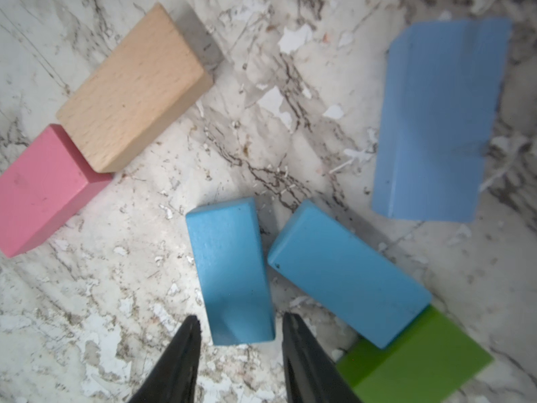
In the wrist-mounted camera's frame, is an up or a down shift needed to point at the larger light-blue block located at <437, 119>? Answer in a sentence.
To point straight at the larger light-blue block located at <437, 119>, the robot's hand shifts in its camera picture up.
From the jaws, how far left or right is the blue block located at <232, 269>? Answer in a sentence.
The left/right displacement of the blue block located at <232, 269> relative to the tool tip is 0.2 centimeters to the left.
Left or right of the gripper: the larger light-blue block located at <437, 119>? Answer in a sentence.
In the photo, the larger light-blue block located at <437, 119> is found to the right of the gripper.
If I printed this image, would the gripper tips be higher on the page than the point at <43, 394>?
Yes.
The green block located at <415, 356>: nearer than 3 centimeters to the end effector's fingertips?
no
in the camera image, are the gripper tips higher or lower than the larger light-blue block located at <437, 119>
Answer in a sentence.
The gripper tips are lower in the camera image.
